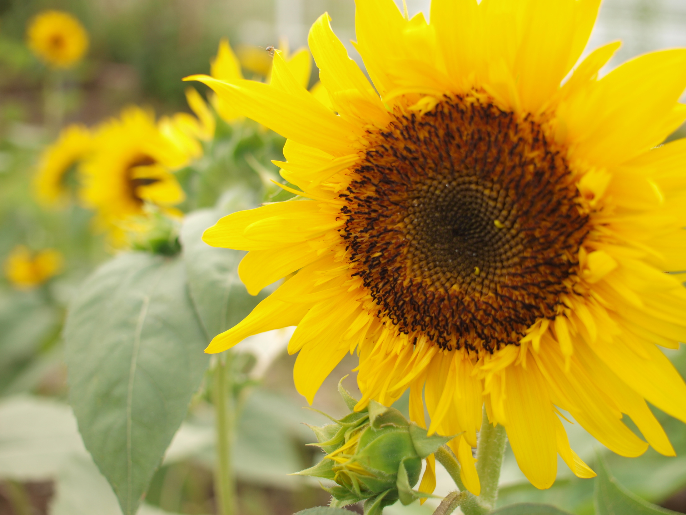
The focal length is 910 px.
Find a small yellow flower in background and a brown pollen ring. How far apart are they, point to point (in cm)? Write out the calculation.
Small yellow flower in background: pixel (131, 171), depth ≈ 68.8 cm
Brown pollen ring: pixel (464, 223), depth ≈ 32.8 cm
Difference in the image plane ≈ 21.0 cm
Depth difference = 68.8 − 32.8 = 36.0 cm
Distance = √(difference in the image plane² + depth difference²) = √(21.0² + 36.0²) = 41.7 cm
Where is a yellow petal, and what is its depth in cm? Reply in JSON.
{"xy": [287, 114], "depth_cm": 31.1}
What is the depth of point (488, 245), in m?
0.326
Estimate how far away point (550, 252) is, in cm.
30.4
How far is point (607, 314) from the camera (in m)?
0.292
